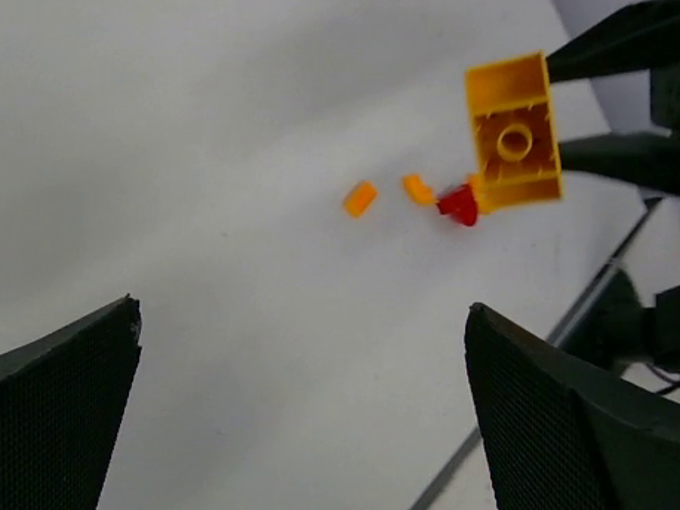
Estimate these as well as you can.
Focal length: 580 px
1. If a gradient fades the image to black at its top edge, which of the yellow lego located at 507,91 or the red lego located at 458,205 would be dimmed more?
a: the red lego
b: the yellow lego
b
2. If you cut the picture in two and binned the half without the yellow lego located at 507,91, which half, left or right, did you bin?
a: right
b: left
b
